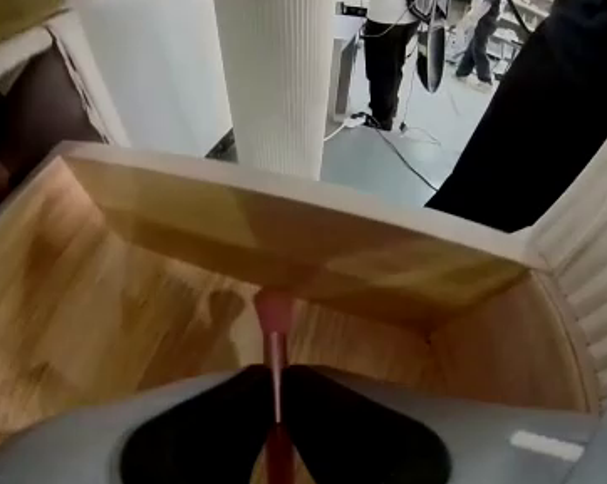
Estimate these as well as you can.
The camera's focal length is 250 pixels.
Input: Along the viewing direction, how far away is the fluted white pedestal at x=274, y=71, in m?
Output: 0.506 m
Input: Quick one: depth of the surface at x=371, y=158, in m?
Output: 1.070 m
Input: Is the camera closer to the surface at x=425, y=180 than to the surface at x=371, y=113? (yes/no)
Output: Yes
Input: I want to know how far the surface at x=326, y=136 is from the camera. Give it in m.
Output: 1.130 m
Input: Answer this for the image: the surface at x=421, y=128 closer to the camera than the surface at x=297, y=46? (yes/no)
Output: No
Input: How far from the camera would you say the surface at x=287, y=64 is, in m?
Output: 0.500 m
